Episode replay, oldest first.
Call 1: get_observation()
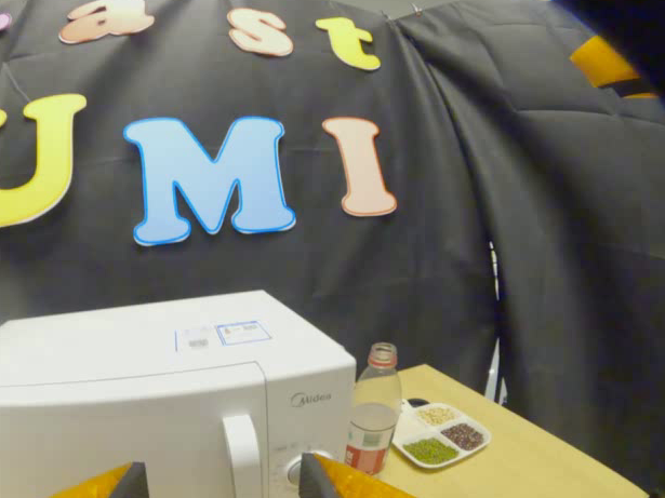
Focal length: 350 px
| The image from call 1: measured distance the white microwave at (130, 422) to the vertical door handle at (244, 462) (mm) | 94 |
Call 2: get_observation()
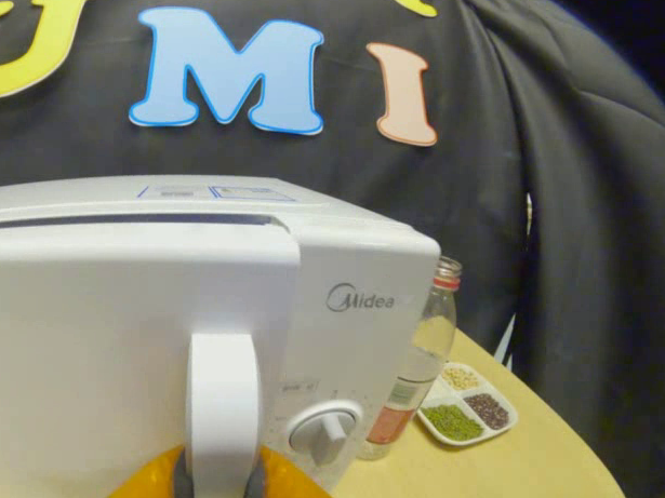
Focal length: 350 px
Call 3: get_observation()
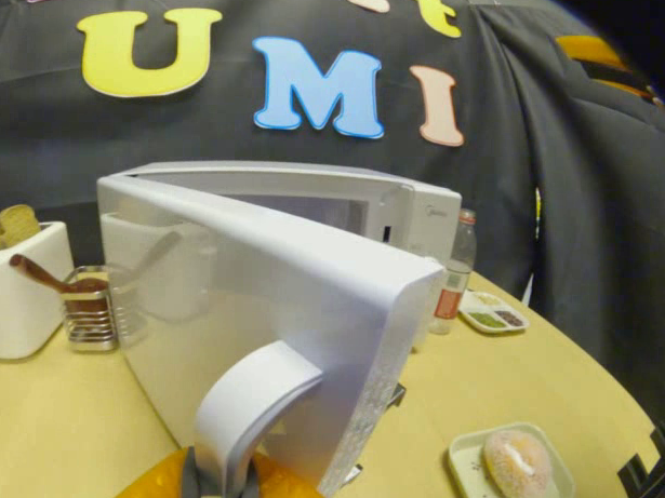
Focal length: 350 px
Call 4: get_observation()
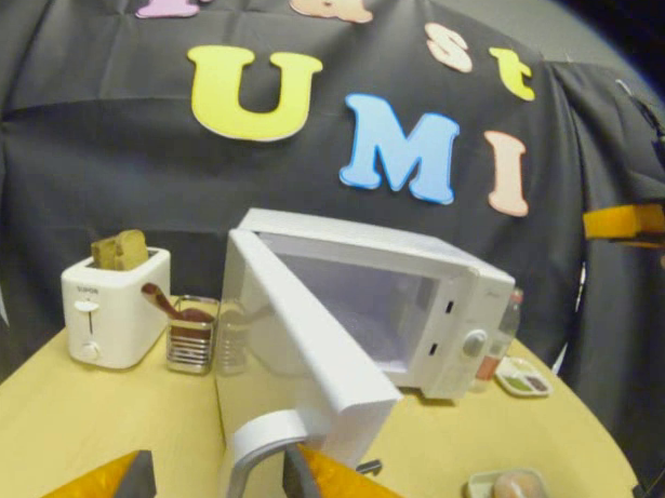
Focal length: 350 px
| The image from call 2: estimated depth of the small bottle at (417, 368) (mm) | 269 |
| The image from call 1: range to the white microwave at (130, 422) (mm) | 191 |
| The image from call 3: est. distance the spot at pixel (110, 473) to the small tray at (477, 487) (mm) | 377 |
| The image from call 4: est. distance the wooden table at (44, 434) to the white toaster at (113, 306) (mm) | 235 |
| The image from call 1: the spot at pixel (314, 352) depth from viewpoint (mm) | 288 |
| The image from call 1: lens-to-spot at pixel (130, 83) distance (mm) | 638 |
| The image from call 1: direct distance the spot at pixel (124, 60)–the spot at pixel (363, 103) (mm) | 671 |
